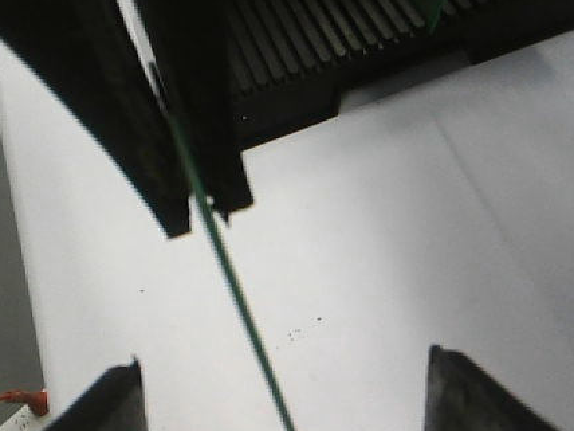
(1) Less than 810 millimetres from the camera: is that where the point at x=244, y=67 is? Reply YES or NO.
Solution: YES.
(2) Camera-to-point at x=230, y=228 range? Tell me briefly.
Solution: Looks like 359 millimetres.
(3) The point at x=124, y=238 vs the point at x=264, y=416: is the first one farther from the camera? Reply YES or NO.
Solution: YES.
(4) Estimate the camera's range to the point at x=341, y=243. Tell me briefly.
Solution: I'd estimate 347 millimetres.
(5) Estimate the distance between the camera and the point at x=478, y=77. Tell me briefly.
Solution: Its depth is about 390 millimetres.
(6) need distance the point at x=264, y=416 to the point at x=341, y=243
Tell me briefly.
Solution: 97 millimetres
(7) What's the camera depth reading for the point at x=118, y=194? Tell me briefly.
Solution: About 379 millimetres from the camera.
